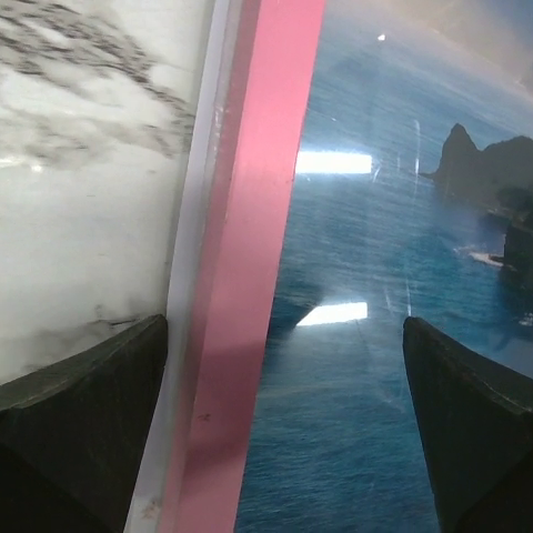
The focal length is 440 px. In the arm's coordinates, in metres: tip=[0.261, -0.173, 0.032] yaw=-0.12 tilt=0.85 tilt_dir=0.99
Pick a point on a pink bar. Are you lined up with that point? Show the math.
Pink bar: pixel (279, 32)
Spot straight below the gripper: (262, 314)
Offset right in the image ≈ -0.004 m
Offset up in the image ≈ 0.092 m
Image right, in the arm's axes = (cos(yaw), sin(yaw)) = (cos(-0.12), sin(-0.12)) = (0.993, -0.120)
Image up, in the arm's axes = (-sin(yaw), cos(yaw)) = (0.120, 0.993)
Move = offset right · image right + offset up · image up = -0.004 · (0.993, -0.120) + 0.092 · (0.120, 0.993) = (0.007, 0.092) m
New position = tip + move = (0.261, -0.173) + (0.007, 0.092) = (0.268, -0.081) m
Distance to move = √(0.007² + 0.092²) = 0.092 m
Lined up (within 0.02 m)? 0.092 ≥ 0.02, so no
